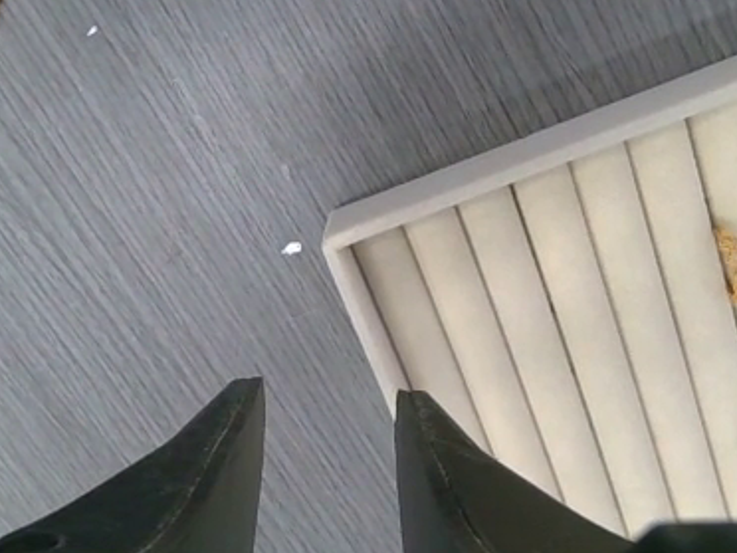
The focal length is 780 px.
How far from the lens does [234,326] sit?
235 millimetres

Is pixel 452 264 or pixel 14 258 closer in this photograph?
pixel 452 264

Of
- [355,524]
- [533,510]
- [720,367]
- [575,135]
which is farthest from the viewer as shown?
[355,524]

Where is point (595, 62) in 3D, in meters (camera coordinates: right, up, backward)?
(0.059, 0.056, -0.207)

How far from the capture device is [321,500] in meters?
0.254

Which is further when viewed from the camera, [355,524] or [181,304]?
[355,524]

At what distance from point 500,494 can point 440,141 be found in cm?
13.9

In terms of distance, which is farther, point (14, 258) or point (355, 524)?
point (355, 524)

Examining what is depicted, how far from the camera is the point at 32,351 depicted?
9.50 inches

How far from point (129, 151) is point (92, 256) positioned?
0.035 meters

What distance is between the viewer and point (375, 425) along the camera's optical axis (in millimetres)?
244

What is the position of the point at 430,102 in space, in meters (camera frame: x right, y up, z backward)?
(0.017, 0.047, -0.212)

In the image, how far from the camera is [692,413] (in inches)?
8.69

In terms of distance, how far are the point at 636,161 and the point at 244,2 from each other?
4.30 inches

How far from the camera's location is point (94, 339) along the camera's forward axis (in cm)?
23.9

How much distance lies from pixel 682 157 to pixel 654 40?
3.2 centimetres

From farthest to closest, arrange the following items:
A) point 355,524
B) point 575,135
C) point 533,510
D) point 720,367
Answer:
point 355,524 → point 720,367 → point 575,135 → point 533,510

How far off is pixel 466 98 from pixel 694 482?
0.130m

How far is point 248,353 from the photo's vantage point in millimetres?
238

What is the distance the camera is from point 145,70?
213mm

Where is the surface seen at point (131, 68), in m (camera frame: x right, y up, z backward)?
(-0.065, 0.057, -0.212)

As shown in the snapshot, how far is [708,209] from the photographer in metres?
0.203
